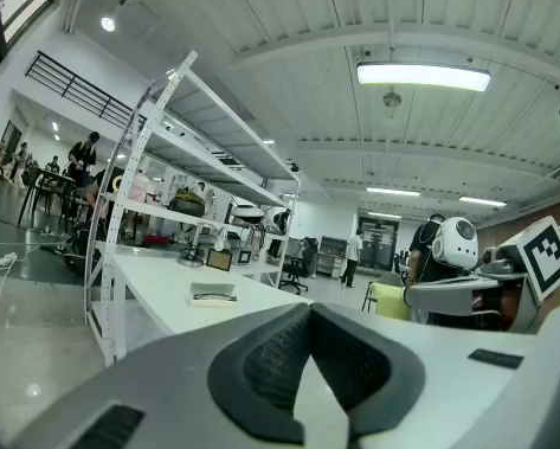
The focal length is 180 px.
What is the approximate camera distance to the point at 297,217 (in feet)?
16.479

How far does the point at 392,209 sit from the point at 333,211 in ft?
5.497

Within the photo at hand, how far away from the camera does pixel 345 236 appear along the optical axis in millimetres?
4462

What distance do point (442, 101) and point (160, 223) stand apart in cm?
644.2

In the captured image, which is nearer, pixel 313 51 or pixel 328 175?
pixel 313 51

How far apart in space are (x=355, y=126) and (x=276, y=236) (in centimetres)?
205.5

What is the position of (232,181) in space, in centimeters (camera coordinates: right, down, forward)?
(-45.8, -40.2, 167.5)

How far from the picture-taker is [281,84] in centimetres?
192.9

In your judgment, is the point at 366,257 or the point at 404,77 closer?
the point at 404,77

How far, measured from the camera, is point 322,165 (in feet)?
13.237

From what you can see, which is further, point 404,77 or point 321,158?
point 321,158

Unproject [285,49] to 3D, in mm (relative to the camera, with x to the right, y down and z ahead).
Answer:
(0, -1586, 1205)

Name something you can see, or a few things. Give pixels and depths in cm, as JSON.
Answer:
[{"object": "case", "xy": [213, 294], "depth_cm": 59.9}, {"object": "white shelving rack", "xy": [185, 167], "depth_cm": 151.2}]

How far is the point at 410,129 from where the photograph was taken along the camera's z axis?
6.539ft

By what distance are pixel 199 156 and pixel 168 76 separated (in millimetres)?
696

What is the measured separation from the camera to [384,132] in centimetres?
224.8

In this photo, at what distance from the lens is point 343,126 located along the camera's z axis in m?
2.443

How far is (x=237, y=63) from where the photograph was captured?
149.2cm
